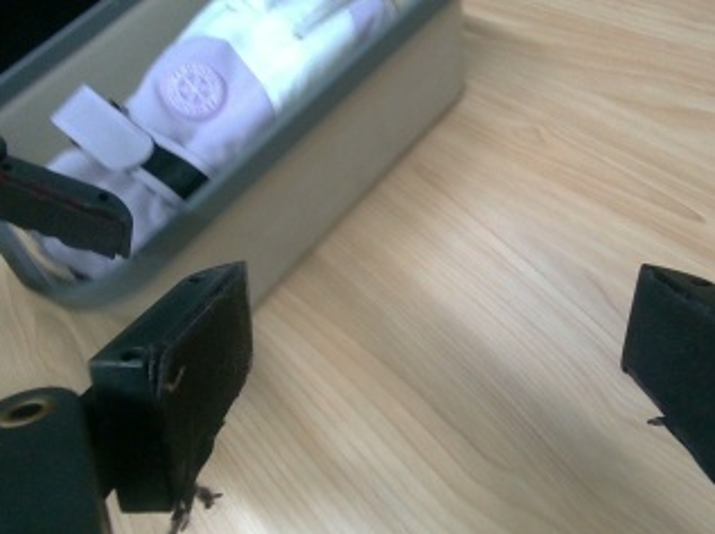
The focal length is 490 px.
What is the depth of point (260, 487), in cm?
22.4
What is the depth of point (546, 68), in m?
0.311
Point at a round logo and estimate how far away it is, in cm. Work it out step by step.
Location: (192, 86)
Edge pixels: (163, 91), (224, 91)
Span in pixels = 224 - 163 = 61 px
Actual span ≈ 3.1 cm
Distance from the camera = focal length · actual span / span in pixels = 490 · 3.1 / 61 = 24.9 cm
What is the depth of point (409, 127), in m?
0.286
